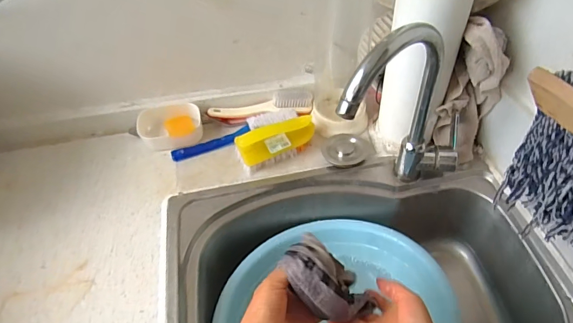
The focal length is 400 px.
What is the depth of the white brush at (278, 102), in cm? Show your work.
Edge pixels: (207, 109), (313, 100)
Real size across the view ≈ 21.0 cm
Apparent size = √((313 - 207)² + (109 - 100)²) = 106 px
Distance from the camera = focal length · real size / apparent size = 400 · 21.0 / 106 = 79.2 cm
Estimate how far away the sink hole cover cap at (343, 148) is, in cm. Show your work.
Edge pixels: (321, 150), (373, 150)
Real size across the view ≈ 9.5 cm
Apparent size = 373 - 321 = 52 px
Distance from the camera = focal length · real size / apparent size = 400 · 9.5 / 52 = 73.1 cm
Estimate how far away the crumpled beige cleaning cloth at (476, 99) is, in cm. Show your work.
Edge pixels: (504, 32), (459, 161)
Real size across the view ≈ 22.6 cm
Apparent size = √((504 - 459)² + (161 - 32)²) = 137 px
Distance from the camera = focal length · real size / apparent size = 400 · 22.6 / 137 = 66.0 cm
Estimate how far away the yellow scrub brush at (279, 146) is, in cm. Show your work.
Edge pixels: (239, 156), (314, 124)
Real size across the view ≈ 14.5 cm
Apparent size = √((314 - 239)² + (156 - 124)²) = 82 px
Distance from the camera = focal length · real size / apparent size = 400 · 14.5 / 82 = 70.7 cm
